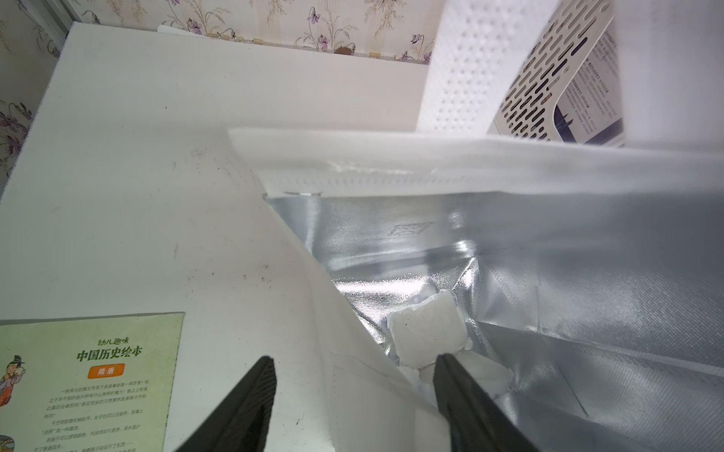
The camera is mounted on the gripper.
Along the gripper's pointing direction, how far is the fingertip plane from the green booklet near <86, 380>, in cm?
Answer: 9.4 cm
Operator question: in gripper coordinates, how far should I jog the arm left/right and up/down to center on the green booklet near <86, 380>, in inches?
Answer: left: 10.4 in and down: 6.0 in
